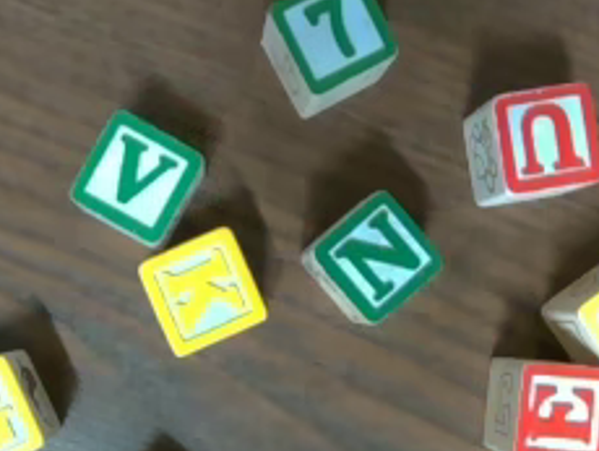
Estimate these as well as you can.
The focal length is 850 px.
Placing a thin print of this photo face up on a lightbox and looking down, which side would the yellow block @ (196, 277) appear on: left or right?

Left

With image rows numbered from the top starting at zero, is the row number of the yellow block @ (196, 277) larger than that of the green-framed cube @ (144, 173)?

Yes

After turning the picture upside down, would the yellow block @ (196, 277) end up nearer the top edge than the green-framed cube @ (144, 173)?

Yes

